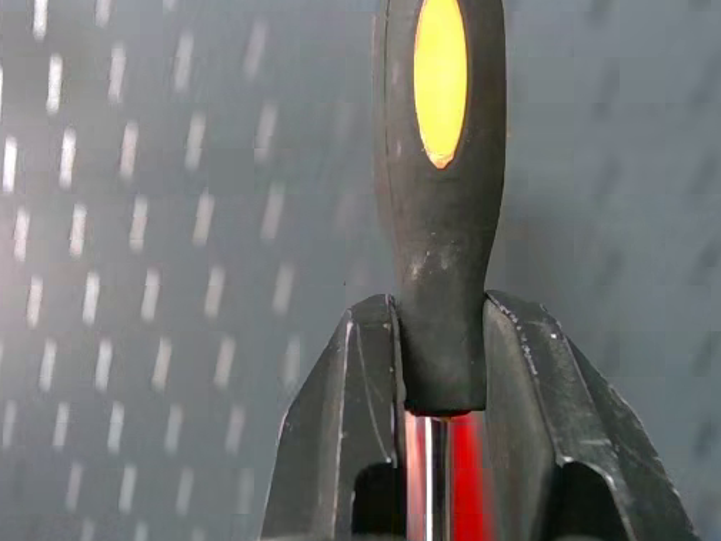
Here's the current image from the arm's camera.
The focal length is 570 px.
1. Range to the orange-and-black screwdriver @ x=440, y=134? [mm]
88 millimetres
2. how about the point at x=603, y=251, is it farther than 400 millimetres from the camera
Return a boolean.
false
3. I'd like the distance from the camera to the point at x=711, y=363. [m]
0.154 metres
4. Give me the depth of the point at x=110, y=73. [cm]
17.5 centimetres
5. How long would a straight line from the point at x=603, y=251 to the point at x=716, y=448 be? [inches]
2.6 inches
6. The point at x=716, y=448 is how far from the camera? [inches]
6.2 inches
